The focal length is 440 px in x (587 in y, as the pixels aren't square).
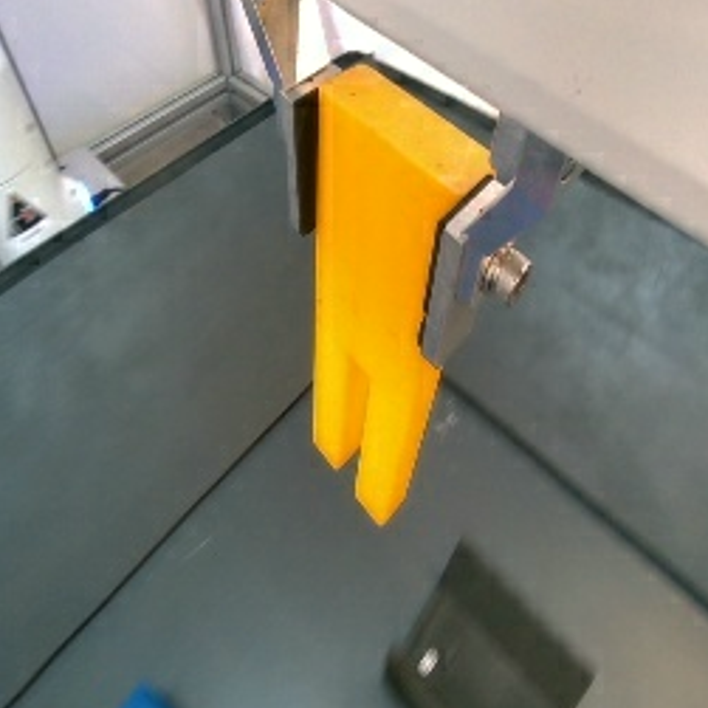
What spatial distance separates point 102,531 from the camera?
382 mm

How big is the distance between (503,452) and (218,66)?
0.845 m

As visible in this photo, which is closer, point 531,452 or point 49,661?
point 49,661

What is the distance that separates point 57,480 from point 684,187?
0.434m

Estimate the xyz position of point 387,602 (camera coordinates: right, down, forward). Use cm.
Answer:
(3.0, 16.5, 38.9)

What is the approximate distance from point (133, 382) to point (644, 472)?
47.1 cm

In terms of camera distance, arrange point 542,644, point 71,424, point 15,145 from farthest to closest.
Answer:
point 15,145
point 71,424
point 542,644

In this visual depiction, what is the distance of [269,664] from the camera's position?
1.197 ft

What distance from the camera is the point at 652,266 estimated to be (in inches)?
16.14

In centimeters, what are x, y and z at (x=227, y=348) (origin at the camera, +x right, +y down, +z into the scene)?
(-12.8, -0.4, 44.5)

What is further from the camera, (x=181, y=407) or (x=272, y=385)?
(x=272, y=385)

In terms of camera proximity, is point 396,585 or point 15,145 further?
point 15,145

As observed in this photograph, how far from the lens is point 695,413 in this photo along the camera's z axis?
39.0cm

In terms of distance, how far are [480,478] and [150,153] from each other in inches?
30.08

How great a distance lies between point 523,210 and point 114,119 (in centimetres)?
95.9

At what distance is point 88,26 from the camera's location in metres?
0.769

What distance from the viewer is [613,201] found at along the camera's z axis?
428 millimetres

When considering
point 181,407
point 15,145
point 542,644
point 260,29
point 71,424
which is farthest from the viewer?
point 15,145

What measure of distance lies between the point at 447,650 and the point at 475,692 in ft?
0.100

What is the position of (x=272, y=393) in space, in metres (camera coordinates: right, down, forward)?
(-0.088, 0.032, 0.471)

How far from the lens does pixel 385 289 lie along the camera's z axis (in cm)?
14.7

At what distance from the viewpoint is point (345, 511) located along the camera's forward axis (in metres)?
0.431

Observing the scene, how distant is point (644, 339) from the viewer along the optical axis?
16.14 inches
